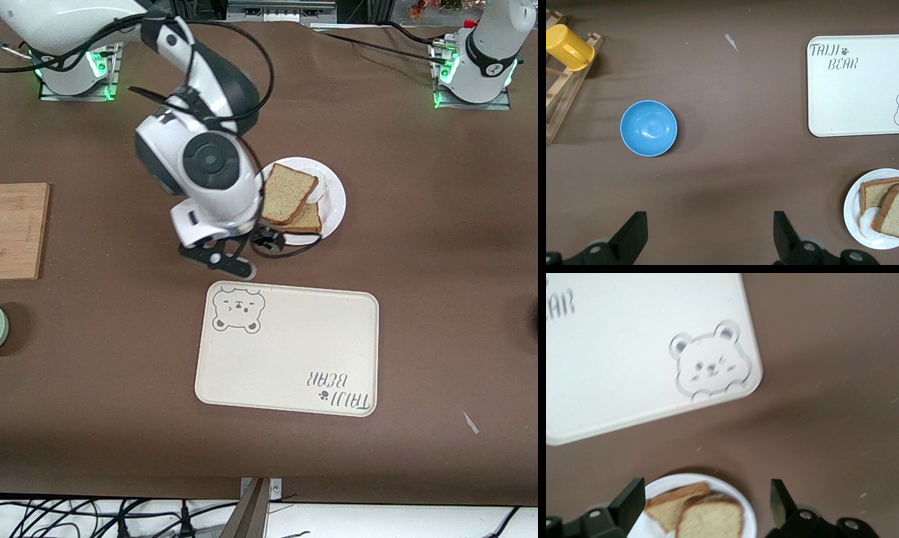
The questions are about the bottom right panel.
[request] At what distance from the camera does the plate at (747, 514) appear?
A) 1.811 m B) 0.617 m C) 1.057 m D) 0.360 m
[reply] D) 0.360 m
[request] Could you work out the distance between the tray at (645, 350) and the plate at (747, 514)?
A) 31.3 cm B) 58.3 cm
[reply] A) 31.3 cm
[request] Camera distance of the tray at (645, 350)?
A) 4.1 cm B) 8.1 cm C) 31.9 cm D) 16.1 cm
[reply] C) 31.9 cm
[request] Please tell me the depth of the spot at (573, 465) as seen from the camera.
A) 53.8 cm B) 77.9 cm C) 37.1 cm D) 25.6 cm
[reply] C) 37.1 cm
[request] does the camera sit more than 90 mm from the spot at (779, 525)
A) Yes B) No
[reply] A) Yes
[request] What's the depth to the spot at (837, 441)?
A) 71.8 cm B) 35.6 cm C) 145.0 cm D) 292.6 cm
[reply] B) 35.6 cm
